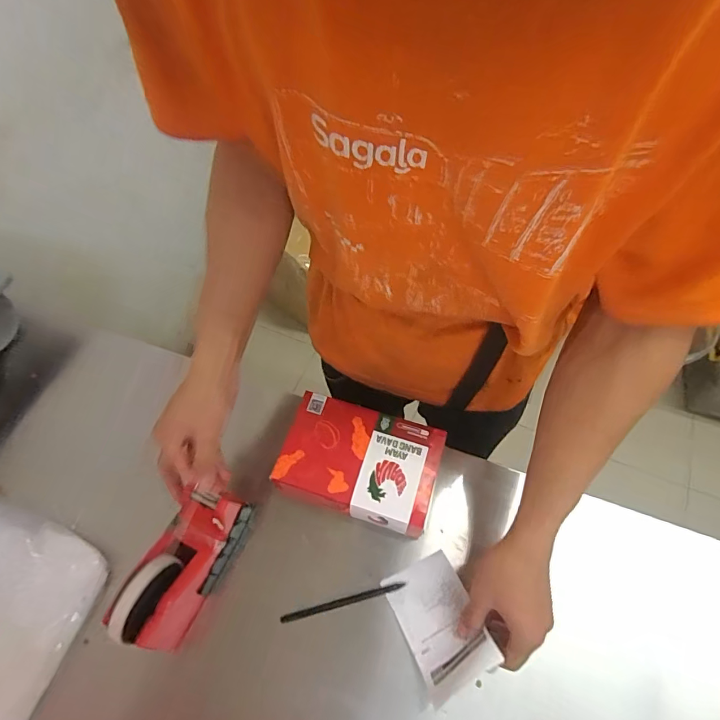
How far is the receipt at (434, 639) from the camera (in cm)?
44.7
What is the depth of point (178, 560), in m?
0.422
